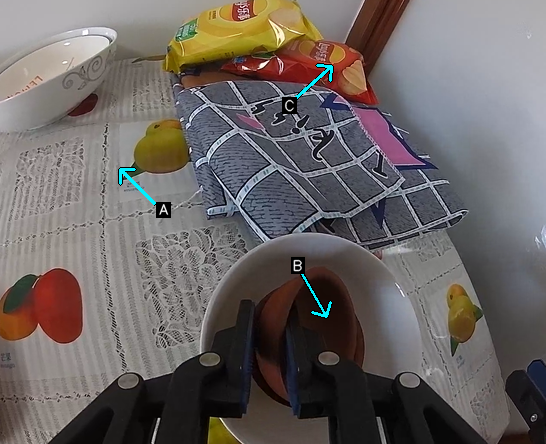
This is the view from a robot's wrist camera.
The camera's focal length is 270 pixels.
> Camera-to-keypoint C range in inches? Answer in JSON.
{"answer_in": 11.3}
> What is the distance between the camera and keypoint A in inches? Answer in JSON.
{"answer_in": 7.8}
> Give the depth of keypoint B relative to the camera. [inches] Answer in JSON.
{"answer_in": 5.2}
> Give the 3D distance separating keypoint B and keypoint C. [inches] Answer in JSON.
{"answer_in": 11.7}
